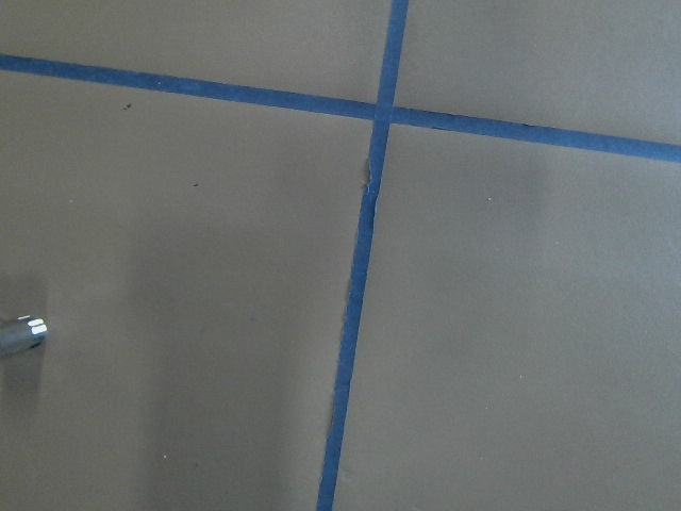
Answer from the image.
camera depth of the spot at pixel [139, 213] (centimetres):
30.9
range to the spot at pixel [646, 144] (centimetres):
29.9
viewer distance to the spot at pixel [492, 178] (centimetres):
30.3
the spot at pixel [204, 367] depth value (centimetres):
31.2
